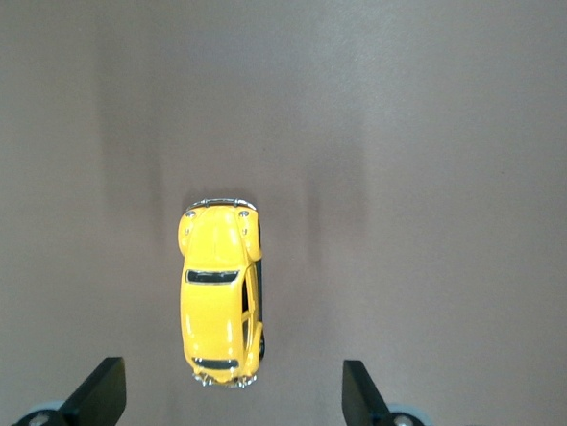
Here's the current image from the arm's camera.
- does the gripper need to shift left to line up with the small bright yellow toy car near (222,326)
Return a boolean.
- True
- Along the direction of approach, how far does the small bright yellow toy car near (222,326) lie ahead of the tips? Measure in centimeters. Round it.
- The small bright yellow toy car near (222,326): 4 centimeters.
